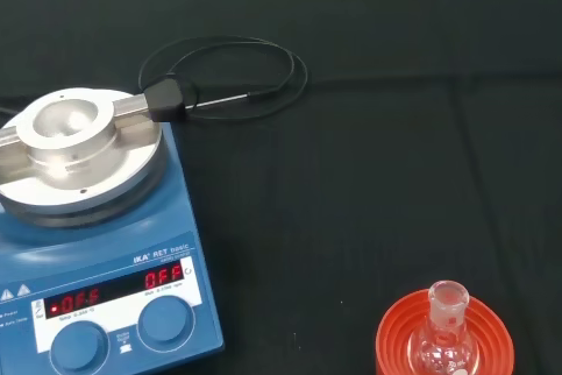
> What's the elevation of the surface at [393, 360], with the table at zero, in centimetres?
about 4.3 cm
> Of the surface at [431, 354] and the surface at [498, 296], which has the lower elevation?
the surface at [498, 296]
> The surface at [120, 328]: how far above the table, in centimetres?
about 3.7 cm
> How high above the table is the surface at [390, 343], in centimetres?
about 4.4 cm
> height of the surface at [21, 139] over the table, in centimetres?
about 12.6 cm
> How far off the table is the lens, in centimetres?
about 49.4 cm
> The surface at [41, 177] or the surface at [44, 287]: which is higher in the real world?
the surface at [41, 177]
